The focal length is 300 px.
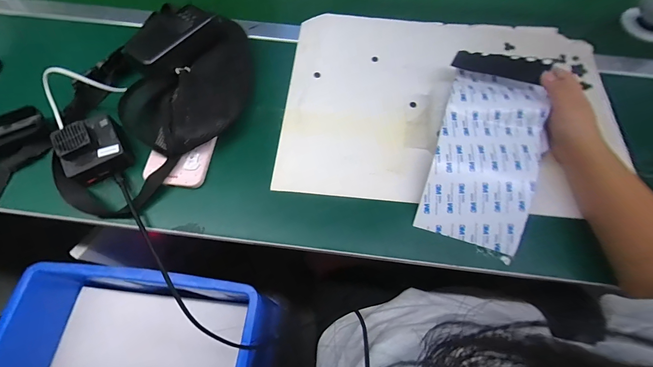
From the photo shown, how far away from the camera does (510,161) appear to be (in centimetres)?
37.6

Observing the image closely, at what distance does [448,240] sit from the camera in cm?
37.5

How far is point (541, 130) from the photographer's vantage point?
1.265ft

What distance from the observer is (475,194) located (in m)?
0.373

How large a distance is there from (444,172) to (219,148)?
307 millimetres

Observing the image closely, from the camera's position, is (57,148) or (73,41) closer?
(57,148)

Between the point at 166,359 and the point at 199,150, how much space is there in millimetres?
490

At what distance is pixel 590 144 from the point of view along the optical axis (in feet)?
1.258

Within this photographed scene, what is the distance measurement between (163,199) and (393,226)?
303 mm

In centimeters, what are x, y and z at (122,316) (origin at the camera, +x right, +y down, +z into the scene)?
(-42.2, 27.4, 62.5)

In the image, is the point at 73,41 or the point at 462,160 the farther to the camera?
the point at 73,41

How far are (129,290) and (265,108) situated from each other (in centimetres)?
49.7

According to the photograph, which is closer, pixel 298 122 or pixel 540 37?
pixel 298 122

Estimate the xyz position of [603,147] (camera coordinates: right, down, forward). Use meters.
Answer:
(0.346, -0.045, 0.379)

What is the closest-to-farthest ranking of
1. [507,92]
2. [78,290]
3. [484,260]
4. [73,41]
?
[484,260], [507,92], [73,41], [78,290]

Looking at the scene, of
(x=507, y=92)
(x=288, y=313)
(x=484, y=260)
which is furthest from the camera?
(x=288, y=313)

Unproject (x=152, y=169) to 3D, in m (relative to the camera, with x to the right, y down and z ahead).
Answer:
(-0.232, -0.019, 0.402)

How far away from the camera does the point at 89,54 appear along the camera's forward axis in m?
0.551

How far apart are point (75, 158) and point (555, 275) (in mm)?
602

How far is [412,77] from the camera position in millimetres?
491

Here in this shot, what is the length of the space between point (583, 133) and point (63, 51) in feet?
2.719

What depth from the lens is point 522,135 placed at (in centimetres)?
39.3

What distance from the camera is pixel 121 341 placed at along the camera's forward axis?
2.022 ft
